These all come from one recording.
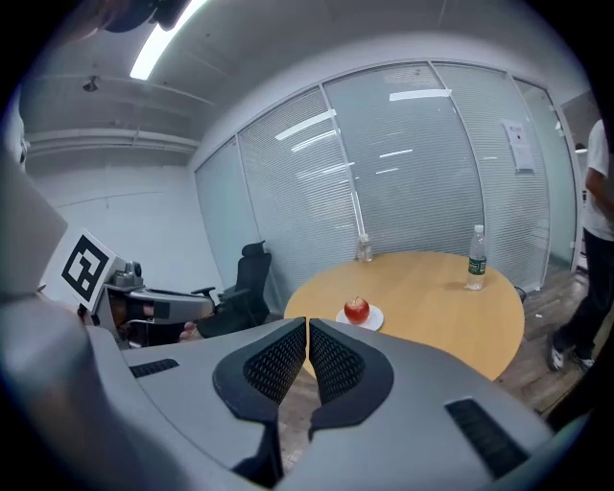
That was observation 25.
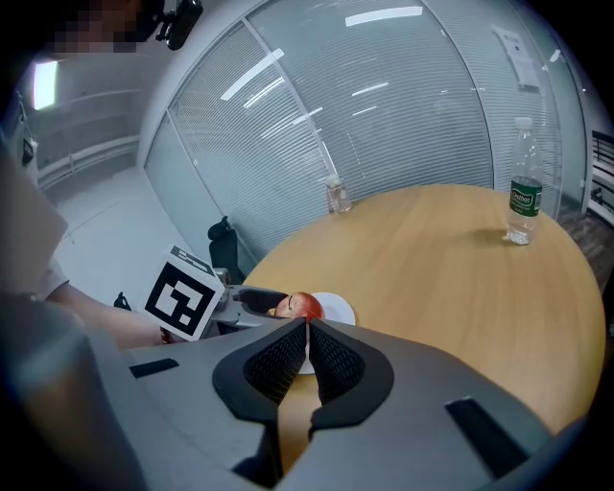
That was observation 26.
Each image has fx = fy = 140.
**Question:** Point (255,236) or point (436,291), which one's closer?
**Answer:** Comparing point (436,291) and point (255,236), the smaller distance from the camera belongs to point (436,291).

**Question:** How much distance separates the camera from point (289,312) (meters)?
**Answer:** Point (289,312) appears at a camera distance of 0.19 m.

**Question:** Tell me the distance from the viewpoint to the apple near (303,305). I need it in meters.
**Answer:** The apple near (303,305) appears at a camera distance of 0.19 m.

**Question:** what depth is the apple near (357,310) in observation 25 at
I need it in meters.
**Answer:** The apple near (357,310) in observation 25 appears at a camera distance of 0.38 m.

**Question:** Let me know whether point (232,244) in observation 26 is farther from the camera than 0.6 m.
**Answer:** Yes

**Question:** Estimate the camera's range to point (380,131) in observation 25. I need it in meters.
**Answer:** Point (380,131) in observation 25 has a depth from the camera of 0.88 m.

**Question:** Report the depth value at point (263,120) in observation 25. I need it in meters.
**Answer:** The estimated depth of point (263,120) in observation 25 from the camera is 1.21 m.

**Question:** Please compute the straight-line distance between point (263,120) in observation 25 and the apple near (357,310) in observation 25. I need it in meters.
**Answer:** The real-world distance between point (263,120) in observation 25 and the apple near (357,310) in observation 25 is approximately 1.84 m.

